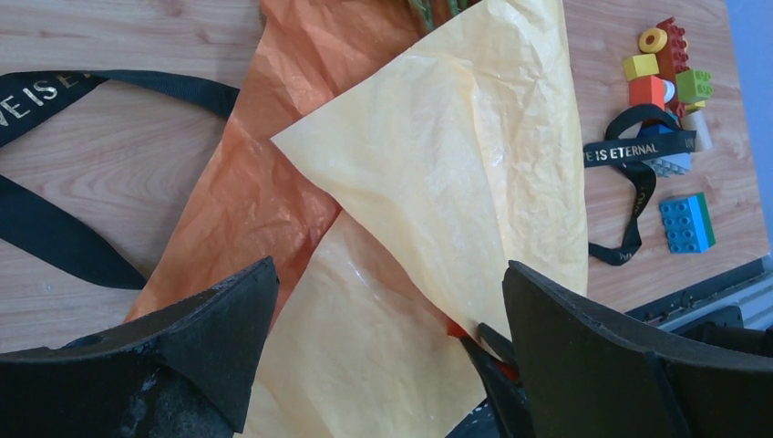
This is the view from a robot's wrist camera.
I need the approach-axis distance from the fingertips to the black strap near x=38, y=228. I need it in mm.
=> 38
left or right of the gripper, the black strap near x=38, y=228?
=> left
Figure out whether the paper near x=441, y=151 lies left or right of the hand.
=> right
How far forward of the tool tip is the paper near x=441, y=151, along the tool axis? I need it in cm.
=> 11.3
